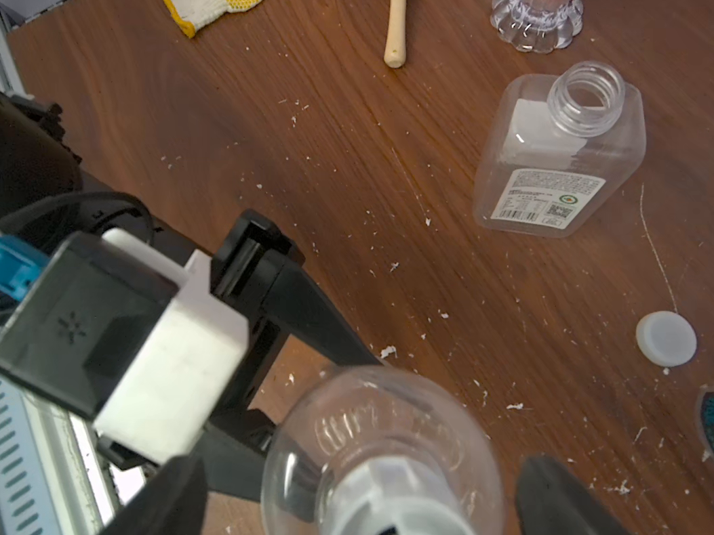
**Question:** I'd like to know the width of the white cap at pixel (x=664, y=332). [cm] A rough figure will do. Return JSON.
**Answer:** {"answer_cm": 5}

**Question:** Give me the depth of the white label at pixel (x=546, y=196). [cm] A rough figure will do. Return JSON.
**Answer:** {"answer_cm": 34}

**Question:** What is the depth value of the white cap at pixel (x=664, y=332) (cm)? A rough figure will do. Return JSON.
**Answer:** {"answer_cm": 37}

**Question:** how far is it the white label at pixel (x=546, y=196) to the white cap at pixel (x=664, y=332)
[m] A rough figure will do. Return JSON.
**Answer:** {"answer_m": 0.15}

